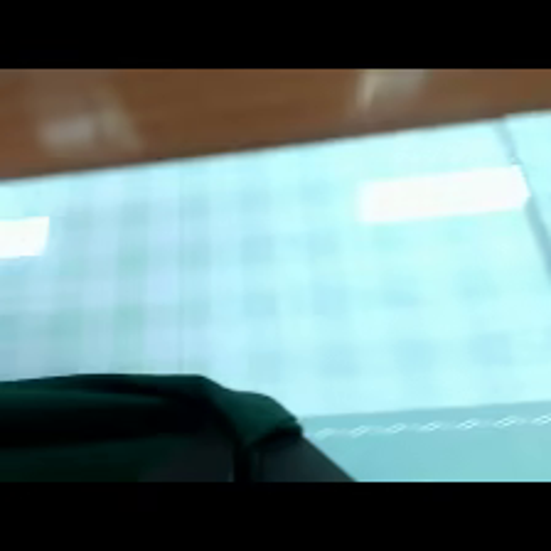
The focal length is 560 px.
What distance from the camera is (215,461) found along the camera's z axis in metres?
0.142

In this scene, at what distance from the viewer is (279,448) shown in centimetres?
14.9
